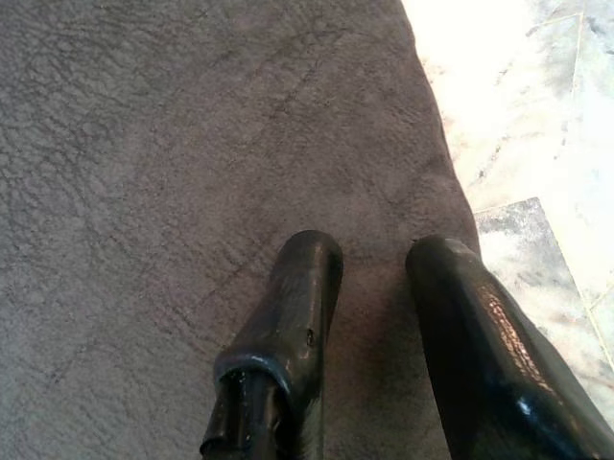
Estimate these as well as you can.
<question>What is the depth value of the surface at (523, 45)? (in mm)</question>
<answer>705 millimetres</answer>
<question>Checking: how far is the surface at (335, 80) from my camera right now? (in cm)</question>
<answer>11.3 centimetres</answer>
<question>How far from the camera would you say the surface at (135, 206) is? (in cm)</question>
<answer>9.7 centimetres</answer>
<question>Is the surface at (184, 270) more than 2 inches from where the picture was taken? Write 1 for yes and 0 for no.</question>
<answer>1</answer>
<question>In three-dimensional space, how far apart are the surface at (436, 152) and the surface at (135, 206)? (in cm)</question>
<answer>8.6 centimetres</answer>
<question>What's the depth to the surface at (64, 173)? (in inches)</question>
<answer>3.8 inches</answer>
